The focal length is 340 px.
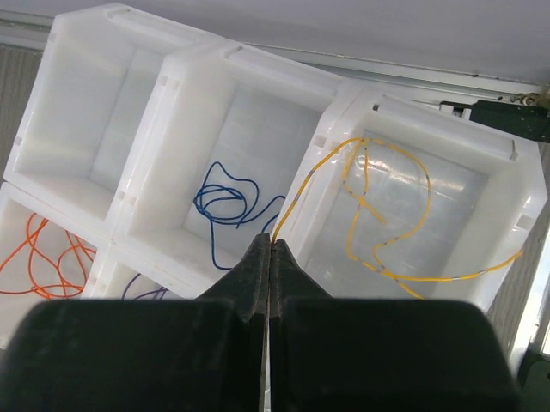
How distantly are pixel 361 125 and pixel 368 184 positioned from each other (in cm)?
6.0

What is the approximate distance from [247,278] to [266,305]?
18 mm

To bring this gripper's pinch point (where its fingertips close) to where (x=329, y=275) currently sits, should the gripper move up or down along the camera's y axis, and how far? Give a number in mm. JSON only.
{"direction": "down", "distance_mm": 40}

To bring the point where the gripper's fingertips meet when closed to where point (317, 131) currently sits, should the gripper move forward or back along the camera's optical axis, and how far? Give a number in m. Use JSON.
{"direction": "forward", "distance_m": 0.058}

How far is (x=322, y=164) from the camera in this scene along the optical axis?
20.6 cm

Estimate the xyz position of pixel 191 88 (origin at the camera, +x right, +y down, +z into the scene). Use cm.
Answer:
(-6.2, -8.5, 24.4)

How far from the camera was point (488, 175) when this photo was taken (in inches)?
9.62

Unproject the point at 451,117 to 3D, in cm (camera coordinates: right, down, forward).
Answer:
(11.9, -6.0, 22.8)

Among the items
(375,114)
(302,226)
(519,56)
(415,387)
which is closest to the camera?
(415,387)

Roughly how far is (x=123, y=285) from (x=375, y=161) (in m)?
0.225

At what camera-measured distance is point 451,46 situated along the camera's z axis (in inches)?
10.37

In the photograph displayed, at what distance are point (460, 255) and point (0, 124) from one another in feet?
1.609

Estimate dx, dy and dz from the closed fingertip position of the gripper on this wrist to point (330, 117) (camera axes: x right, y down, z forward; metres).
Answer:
(0.036, -0.072, 0.056)

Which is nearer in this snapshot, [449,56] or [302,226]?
[302,226]

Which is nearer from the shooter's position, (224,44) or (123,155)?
(224,44)

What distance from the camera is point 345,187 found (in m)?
0.278

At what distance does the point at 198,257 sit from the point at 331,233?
10.9 centimetres

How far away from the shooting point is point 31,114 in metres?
0.269

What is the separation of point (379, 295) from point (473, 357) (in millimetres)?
254

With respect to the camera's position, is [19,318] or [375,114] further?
[19,318]

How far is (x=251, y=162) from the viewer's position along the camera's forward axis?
0.299m

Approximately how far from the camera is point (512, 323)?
249mm

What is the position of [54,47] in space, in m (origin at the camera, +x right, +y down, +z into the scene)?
(-0.176, -0.125, 0.264)

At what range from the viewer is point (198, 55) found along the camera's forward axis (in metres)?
0.242

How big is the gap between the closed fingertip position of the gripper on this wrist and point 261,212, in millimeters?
145

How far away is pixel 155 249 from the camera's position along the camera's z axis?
24.0 cm

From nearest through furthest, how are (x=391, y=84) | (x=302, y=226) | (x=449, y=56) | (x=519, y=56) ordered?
(x=302, y=226) < (x=519, y=56) < (x=449, y=56) < (x=391, y=84)
